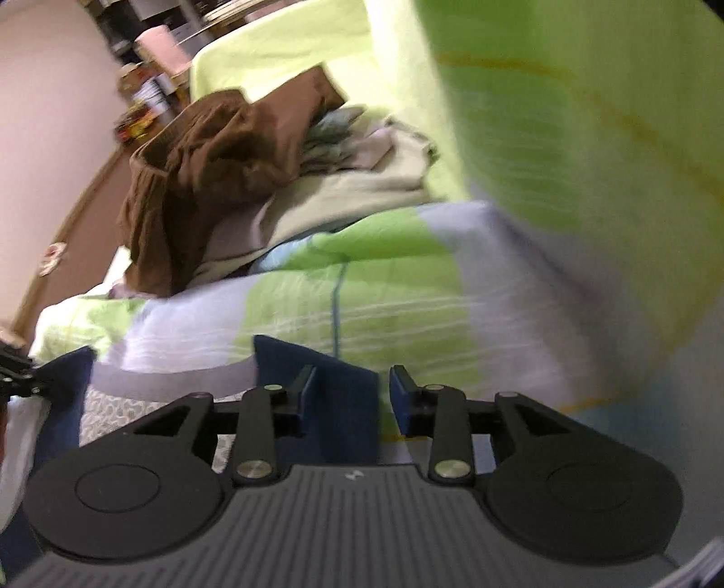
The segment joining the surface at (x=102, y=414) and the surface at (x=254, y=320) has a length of 0.13m.
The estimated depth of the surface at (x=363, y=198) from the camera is 0.24m.
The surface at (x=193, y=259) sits 0.25m from the camera.
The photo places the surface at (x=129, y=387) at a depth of 0.18m.
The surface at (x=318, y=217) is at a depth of 0.23m.
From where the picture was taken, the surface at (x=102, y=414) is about 0.17m away.
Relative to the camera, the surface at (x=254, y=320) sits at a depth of 0.19m.
